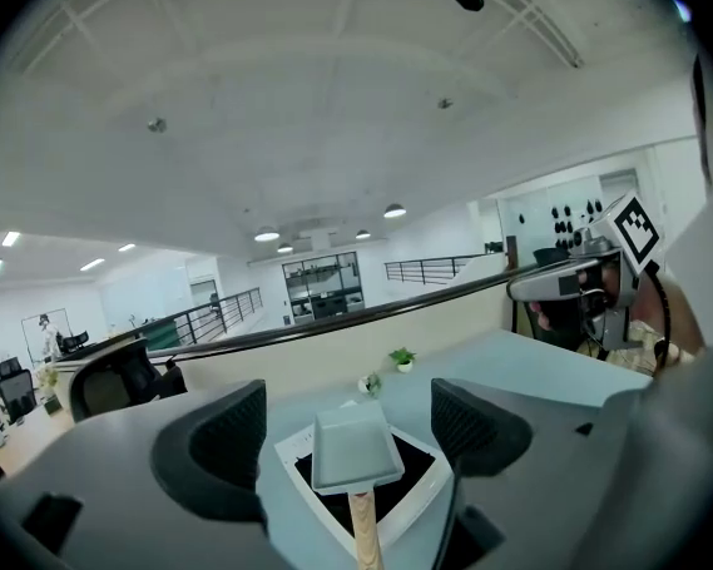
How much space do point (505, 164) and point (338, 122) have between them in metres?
2.94

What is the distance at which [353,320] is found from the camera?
75.5 centimetres

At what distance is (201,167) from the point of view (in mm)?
2480

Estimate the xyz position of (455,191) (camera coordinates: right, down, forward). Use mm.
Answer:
(2265, -2151, 3843)

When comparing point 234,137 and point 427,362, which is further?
point 234,137

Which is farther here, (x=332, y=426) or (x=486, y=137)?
(x=486, y=137)

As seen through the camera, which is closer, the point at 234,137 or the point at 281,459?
the point at 281,459

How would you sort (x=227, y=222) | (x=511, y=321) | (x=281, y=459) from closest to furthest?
(x=281, y=459), (x=511, y=321), (x=227, y=222)

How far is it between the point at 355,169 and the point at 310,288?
4.82 metres

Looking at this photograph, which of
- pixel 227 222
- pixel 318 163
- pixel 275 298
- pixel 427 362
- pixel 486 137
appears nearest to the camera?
pixel 427 362

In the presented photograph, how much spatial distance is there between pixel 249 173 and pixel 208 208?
4.036 ft

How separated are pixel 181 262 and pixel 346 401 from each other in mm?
5991

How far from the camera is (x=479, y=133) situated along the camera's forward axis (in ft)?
8.62

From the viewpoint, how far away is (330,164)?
12.264 feet

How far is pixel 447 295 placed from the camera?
86.6 cm

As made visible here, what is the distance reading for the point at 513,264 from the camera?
2960 millimetres

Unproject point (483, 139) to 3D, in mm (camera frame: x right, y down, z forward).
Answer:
(2338, -2676, 2638)

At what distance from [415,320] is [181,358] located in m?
1.02

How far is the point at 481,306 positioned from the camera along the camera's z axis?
913 millimetres

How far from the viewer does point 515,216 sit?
4.01 metres

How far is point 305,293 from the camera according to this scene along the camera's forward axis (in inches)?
295.00

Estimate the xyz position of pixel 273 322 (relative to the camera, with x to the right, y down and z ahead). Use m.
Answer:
(-3.405, 1.550, 7.333)

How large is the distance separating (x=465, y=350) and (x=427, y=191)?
16.133ft
